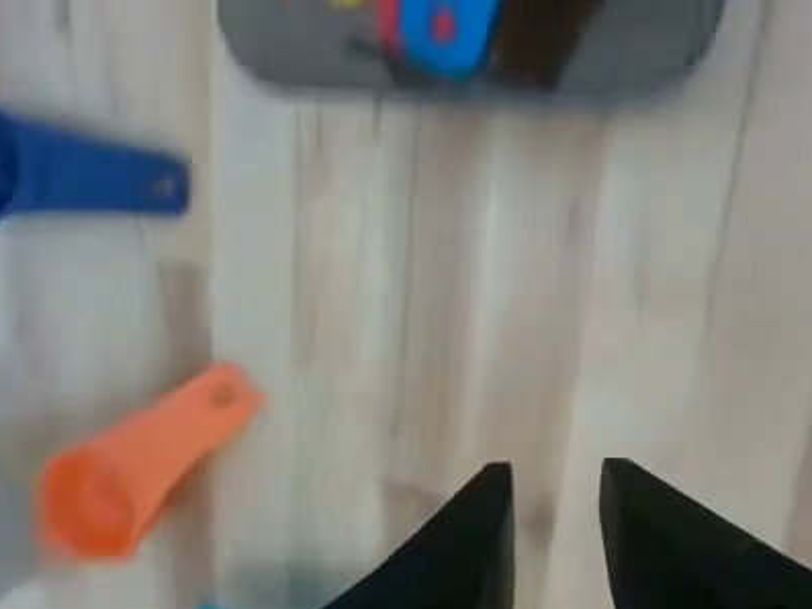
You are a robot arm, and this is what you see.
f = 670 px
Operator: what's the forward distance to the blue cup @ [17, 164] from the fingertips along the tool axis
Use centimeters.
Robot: 22.4 cm along the approach axis.
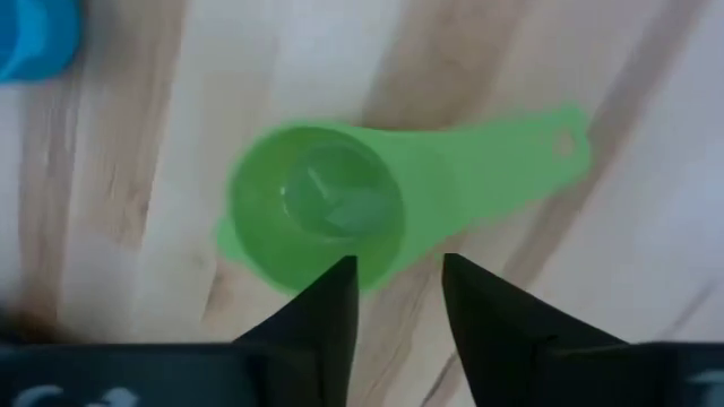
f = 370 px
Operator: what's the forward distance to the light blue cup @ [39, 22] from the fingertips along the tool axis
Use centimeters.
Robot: 5.5 cm along the approach axis.
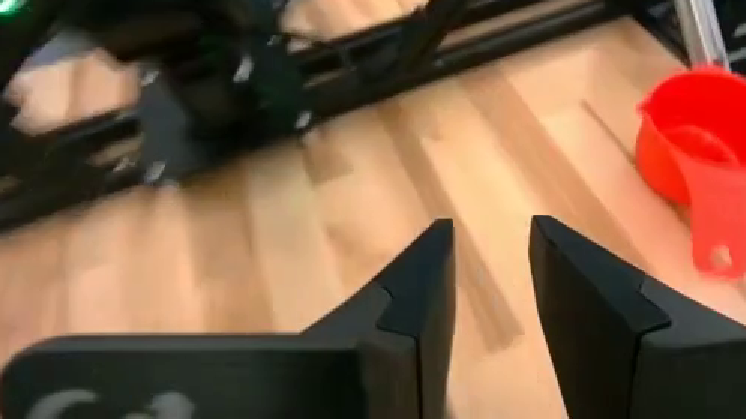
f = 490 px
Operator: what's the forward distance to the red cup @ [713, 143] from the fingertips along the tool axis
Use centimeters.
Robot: 22.9 cm along the approach axis.
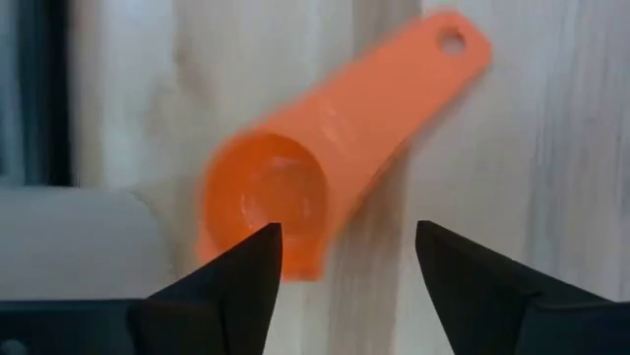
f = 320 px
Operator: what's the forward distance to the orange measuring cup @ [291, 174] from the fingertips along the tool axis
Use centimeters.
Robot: 3.5 cm along the approach axis.
